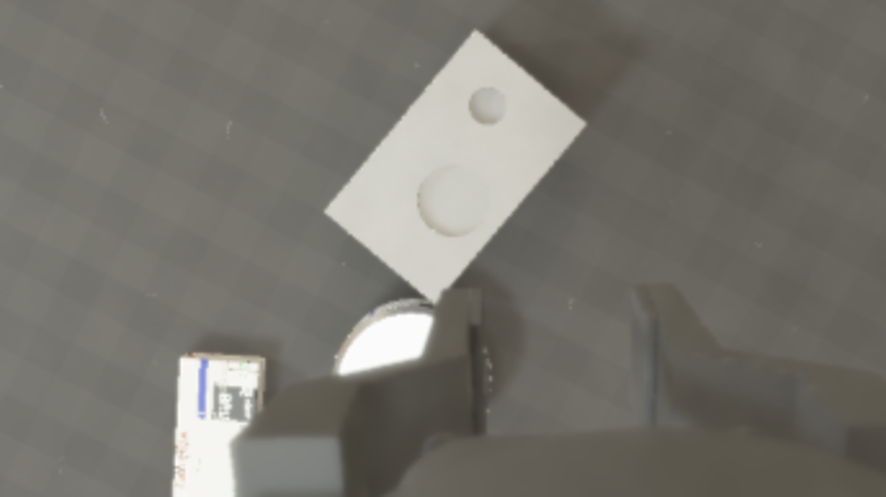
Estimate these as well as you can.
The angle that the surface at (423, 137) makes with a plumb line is 90°.
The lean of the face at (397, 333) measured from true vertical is 90°.
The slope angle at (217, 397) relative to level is 0°.
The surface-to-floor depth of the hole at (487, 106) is 6 millimeters.
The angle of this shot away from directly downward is 5°.
